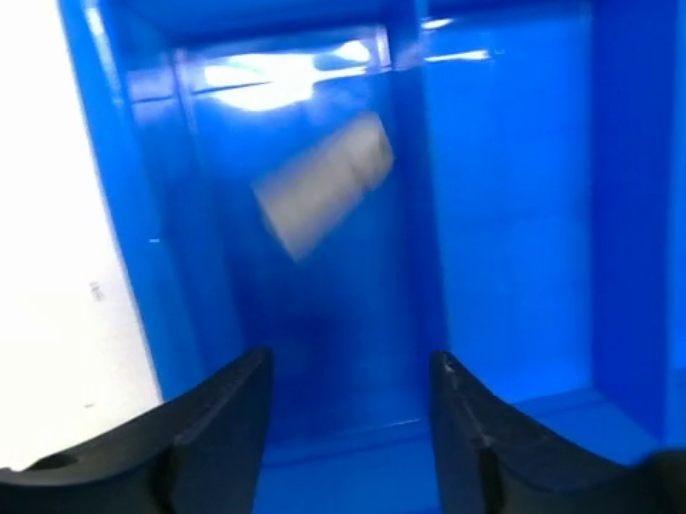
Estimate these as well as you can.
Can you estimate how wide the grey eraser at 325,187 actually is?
Around 0.030 m across.
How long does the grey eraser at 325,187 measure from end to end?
Approximately 0.057 m.
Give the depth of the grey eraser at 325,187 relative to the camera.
The grey eraser at 325,187 sits about 0.216 m away.
